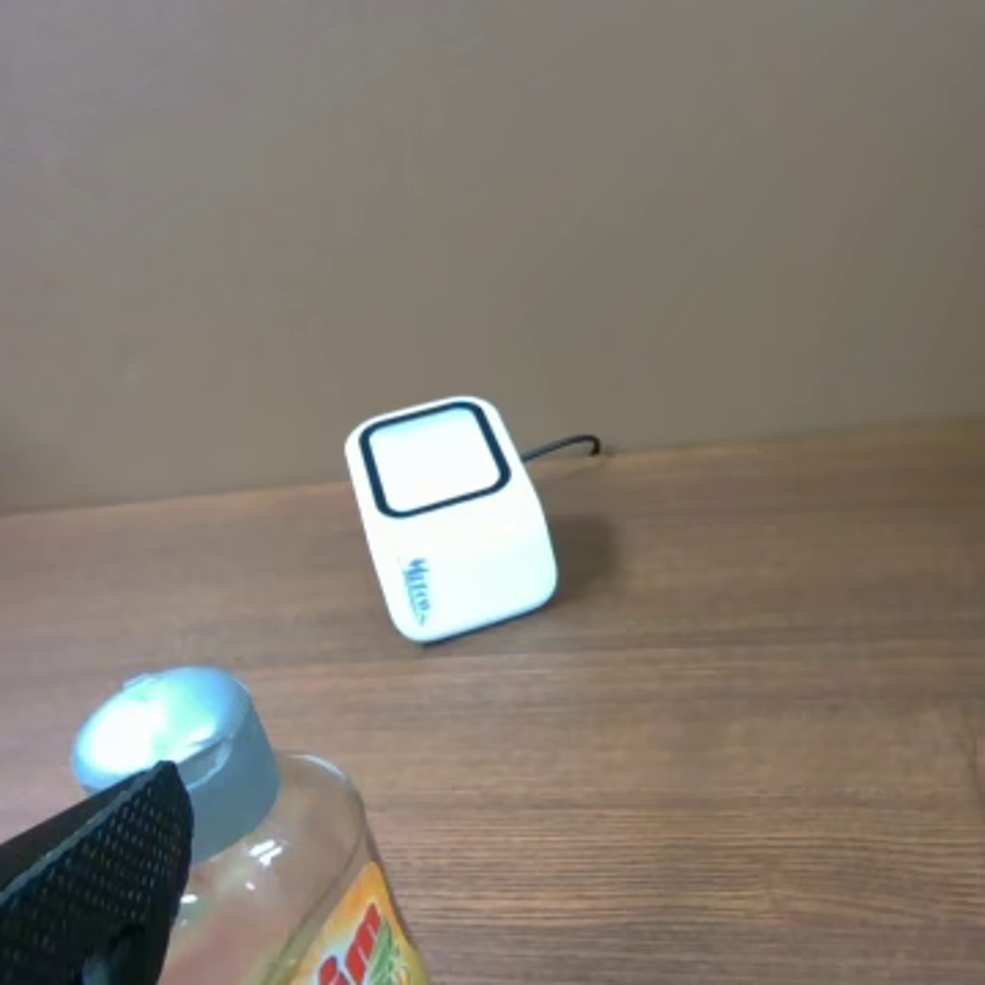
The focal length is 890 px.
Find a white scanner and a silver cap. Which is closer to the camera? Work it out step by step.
White scanner: at (452, 518), depth ~ 45.2 cm
Silver cap: at (179, 715), depth ~ 16.0 cm
Depths: 16.0 < 45.2
Closer: silver cap
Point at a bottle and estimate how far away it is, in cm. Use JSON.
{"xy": [288, 917], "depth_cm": 16.9}
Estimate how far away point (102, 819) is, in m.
0.079
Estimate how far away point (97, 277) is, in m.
0.618
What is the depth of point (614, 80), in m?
0.523
